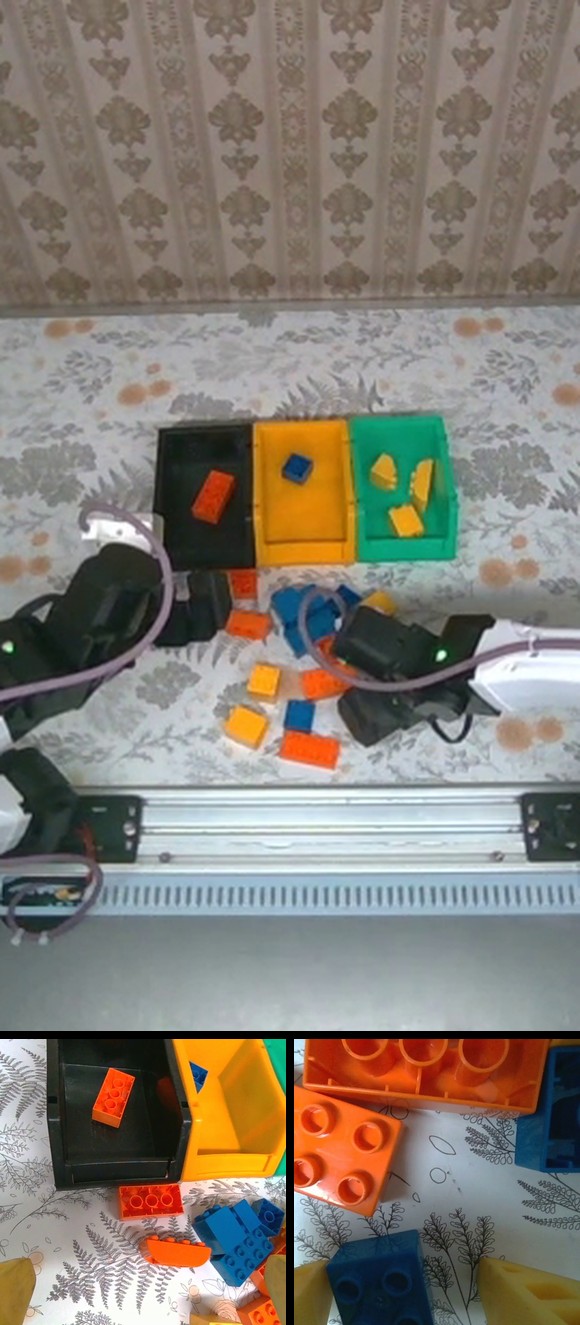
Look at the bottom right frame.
1. how much do we translate the arm in the plane at right angles to the fingers to target the upturned red-orange brick at 425,1066
Answer in m.
Slide 0.005 meters right and 0.073 meters up.
2. lateral delta fingertips to the studded red-orange brick at 299,1139
Answer in m.
Should be 0.033 meters left.
3. Give me the side offset to the upturned blue brick at 561,1114, measured from the fingertips. Answer in m.
0.043 meters right to line up with the upturned blue brick at 561,1114.
